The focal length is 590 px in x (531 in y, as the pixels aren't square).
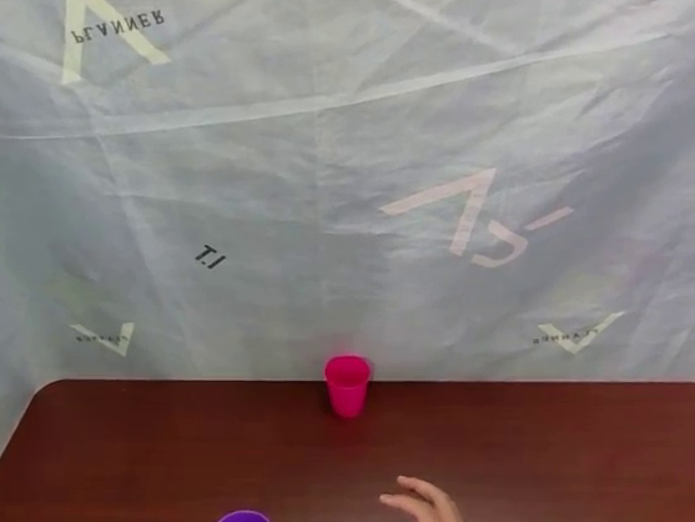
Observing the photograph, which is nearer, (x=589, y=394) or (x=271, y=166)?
(x=271, y=166)

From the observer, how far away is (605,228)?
654 millimetres

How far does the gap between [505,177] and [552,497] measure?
17.70 inches

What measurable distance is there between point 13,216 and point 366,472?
552 mm

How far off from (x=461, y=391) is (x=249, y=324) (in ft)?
1.14

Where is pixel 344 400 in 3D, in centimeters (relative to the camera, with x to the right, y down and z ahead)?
(-0.6, 21.5, 82.2)

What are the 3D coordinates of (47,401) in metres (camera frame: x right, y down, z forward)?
(-0.454, 0.237, 0.866)

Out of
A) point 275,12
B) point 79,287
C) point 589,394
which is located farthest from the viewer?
point 589,394

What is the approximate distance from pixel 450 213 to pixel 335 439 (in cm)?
40.1

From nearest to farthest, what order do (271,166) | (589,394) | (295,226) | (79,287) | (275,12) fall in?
(275,12)
(271,166)
(295,226)
(79,287)
(589,394)

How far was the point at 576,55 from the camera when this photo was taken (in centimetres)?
49.5

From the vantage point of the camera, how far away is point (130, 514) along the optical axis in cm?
71.0

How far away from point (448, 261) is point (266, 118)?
26.7cm

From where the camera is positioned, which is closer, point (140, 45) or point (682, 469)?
point (140, 45)

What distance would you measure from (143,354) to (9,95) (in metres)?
0.46

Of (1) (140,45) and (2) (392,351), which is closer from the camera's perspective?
(1) (140,45)

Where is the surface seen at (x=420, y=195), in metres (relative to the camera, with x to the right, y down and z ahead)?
(0.070, -0.071, 0.583)

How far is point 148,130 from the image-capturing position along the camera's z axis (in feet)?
1.71

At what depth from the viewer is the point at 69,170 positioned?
56.6 cm

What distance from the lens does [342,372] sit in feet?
2.64

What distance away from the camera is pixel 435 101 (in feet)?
1.69

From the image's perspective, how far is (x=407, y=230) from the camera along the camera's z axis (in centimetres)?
61.2

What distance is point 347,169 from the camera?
1.809ft
